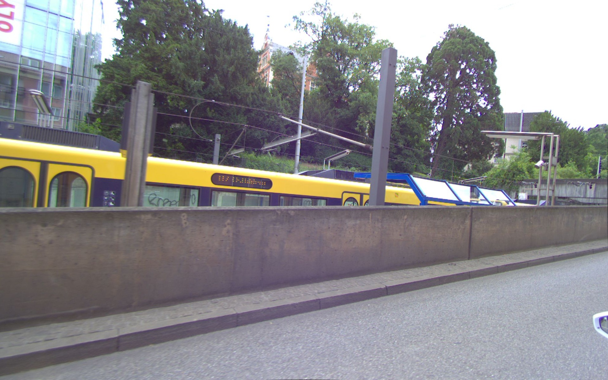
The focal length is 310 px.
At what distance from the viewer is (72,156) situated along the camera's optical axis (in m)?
5.63

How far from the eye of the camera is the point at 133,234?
3328mm

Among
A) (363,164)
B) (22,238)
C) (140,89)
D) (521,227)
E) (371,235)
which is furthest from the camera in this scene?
(363,164)

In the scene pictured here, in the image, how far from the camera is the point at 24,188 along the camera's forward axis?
5.31m

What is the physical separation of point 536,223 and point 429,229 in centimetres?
417

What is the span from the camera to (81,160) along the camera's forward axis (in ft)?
18.6

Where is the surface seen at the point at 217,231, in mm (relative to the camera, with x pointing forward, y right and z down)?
(3788, -1080, 457)

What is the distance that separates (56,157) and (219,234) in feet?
12.8

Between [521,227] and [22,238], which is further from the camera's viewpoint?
[521,227]

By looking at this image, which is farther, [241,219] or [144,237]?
[241,219]

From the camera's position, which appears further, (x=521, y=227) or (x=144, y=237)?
(x=521, y=227)

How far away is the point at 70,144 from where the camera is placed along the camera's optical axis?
583 cm

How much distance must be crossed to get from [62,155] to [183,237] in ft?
12.2

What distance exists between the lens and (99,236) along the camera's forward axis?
126 inches

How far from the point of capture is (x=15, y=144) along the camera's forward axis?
5.23 meters

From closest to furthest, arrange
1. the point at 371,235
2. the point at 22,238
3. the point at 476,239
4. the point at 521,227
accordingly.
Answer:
the point at 22,238
the point at 371,235
the point at 476,239
the point at 521,227

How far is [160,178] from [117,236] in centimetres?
334

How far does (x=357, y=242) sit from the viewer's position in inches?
197

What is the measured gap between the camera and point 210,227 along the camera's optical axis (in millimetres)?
3739

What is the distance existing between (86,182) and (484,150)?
4111 centimetres

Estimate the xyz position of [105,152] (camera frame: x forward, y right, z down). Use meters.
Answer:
(5.94, -3.82, -0.73)

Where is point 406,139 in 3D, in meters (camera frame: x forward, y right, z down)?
(45.38, 14.51, -7.40)

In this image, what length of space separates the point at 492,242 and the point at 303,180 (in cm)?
458
